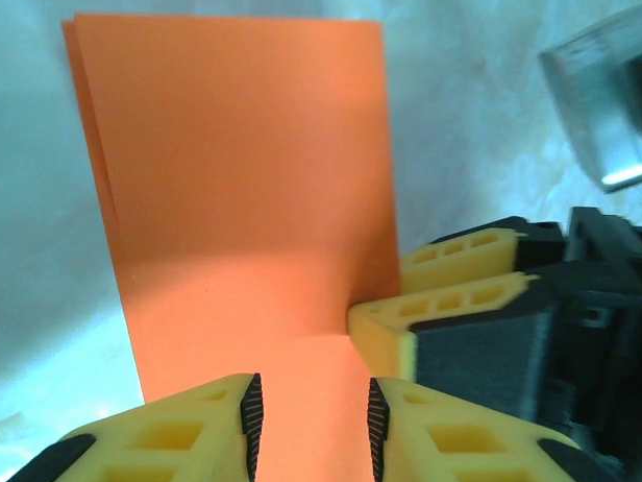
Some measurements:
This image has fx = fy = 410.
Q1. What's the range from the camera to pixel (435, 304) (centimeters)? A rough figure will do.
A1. 13 cm.

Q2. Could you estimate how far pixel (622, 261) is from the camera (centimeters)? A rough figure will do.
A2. 12 cm.

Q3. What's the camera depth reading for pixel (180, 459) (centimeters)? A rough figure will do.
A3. 6 cm.

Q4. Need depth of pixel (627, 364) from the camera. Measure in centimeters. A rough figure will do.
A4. 10 cm.

